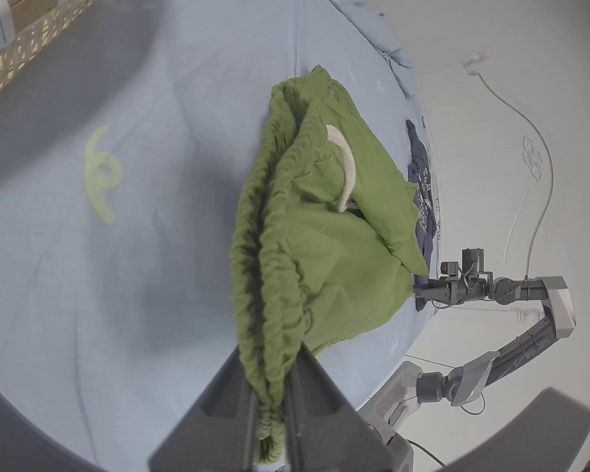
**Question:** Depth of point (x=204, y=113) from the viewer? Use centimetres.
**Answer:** 11.7 centimeters.

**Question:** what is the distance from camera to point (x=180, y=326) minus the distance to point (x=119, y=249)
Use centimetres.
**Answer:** 2.1 centimeters.

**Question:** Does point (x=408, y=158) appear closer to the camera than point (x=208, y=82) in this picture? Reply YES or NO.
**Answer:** NO.

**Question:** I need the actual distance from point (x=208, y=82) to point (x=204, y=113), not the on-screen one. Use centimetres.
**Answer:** 3.0 centimeters.

